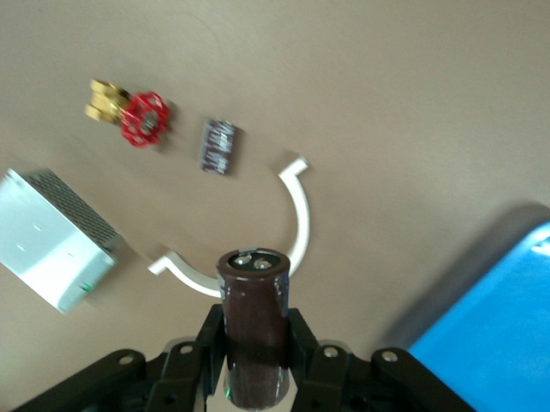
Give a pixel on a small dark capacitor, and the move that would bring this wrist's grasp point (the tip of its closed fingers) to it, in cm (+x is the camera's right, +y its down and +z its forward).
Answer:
(219,147), offset (-4.3, -12.0, 14.2)

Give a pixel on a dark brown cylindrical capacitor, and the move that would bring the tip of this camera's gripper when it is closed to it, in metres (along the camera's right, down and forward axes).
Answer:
[254,314], offset (0.002, -0.023, -0.039)

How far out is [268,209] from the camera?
0.346m

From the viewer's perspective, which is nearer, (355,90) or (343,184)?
(355,90)

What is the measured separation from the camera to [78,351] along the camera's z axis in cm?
42.1

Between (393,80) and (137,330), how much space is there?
396mm

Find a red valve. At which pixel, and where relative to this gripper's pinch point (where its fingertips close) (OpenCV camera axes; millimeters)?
(142, 120), offset (-109, -141, 127)

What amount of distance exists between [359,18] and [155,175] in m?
0.245

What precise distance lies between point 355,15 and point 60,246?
14.11 inches

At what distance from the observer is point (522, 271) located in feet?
1.112

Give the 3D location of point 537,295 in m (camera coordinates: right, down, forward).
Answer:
(0.271, 0.090, 0.345)

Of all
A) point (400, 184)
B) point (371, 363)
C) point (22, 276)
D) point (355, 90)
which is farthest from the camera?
point (22, 276)

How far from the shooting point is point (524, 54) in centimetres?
28.6

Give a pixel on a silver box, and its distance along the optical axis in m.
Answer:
(51, 239), 0.334 m

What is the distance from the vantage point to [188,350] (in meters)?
0.117

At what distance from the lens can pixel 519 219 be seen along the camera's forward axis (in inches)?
12.85

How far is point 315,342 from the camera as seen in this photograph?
0.411ft

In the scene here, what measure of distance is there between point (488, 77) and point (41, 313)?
0.552 metres

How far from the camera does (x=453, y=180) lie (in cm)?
32.2

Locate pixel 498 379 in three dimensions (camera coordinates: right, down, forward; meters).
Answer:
(0.253, 0.195, 0.378)

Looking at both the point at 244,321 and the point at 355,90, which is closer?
the point at 244,321
